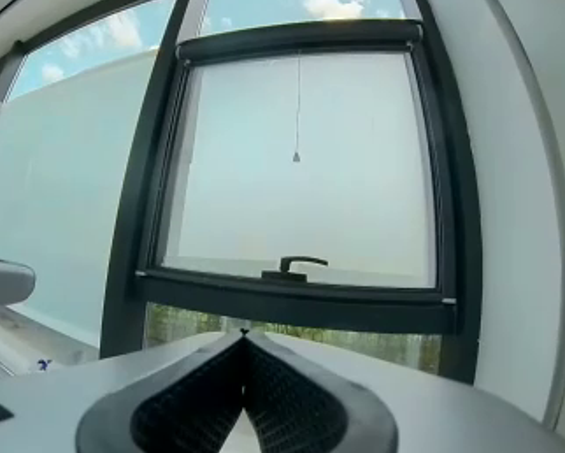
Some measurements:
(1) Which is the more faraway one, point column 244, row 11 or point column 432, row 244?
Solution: Farther: point column 244, row 11
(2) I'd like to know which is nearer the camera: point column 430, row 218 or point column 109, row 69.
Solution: point column 430, row 218
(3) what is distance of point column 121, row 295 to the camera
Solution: I'd estimate 65.6 cm.
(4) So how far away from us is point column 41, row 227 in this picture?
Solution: About 88.3 cm from the camera.
